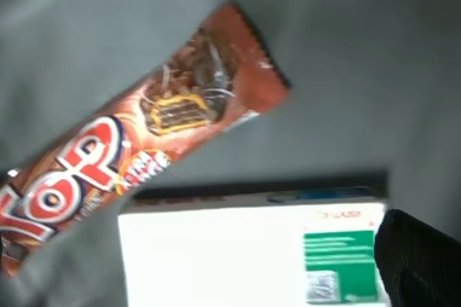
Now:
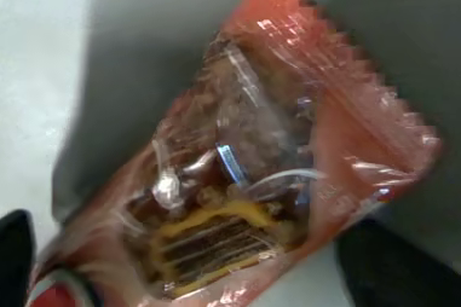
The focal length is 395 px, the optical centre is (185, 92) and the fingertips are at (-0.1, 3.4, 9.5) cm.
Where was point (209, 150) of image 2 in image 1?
[188, 71]
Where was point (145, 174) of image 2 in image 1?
[157, 77]
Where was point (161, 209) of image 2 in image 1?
[160, 93]
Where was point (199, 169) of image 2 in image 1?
[181, 78]
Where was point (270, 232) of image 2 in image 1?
[206, 112]
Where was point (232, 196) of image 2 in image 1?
[193, 92]
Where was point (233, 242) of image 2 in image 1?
[189, 113]
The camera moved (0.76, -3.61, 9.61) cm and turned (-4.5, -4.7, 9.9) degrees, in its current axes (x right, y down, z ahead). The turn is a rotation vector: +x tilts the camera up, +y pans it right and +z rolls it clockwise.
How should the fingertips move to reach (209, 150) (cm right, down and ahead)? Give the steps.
Same point in image 1: (188, 71)
Lens distortion: small
Corrected for the turn = (188, 71) rotated by (4.5, 4.7, -9.9) degrees = (214, 37)
Disparity in y = 37 - 150 = -113 px
Pixels from centre = 37 - 92 = -55 px
Depth = (focal length * move down - pixels from centre * move ahead) / disparity = (395 * (-3.61) - (-55) * 9.61) / (-113) = (-1425.95 - (-528.55)) / (-113) = -897.4 / (-113) = 7.9 cm
Right of the camera = (x - centre x) * depth / focal length = (209 - 185) * 7.9 / 395 = 0.5 cm
Down from the camera = (y - centre y) * depth / focal length = (150 - 92) * 7.9 / 395 = 1.2 cm
From the fingertips = (right, down, depth) - fingertips = (0.5, 1.2, 7.9) - (-0.1, 3.4, 9.5) = (0.6, -2.2, -1.6) cm
Between the fingers? no
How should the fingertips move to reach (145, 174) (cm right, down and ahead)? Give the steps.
Same point in image 1: (157, 77)
Lens distortion: small
Corrected for the turn = (157, 77) rotated by (4.5, 4.7, -9.9) degrees = (184, 48)
Disparity in y = 48 - 174 = -126 px
Pixels from centre = 48 - 92 = -44 px
Depth = (focal length * move down - pixels from centre * move ahead) / disparity = (395 * (-3.61) - (-44) * 9.61) / (-126) = (-1425.95 - (-422.84)) / (-126) = -1003.11 / (-126) = 8.0 cm
Right of the camera = (x - centre x) * depth / focal length = (145 - 185) * 8.0 / 395 = -0.8 cm
Down from the camera = (y - centre y) * depth / focal length = (174 - 92) * 8.0 / 395 = 1.7 cm
From the fingertips = (right, down, depth) - fingertips = (-0.8, 1.7, 8.0) - (-0.1, 3.4, 9.5) = (-0.7, -1.7, -1.5) cm
Between the fingers? no
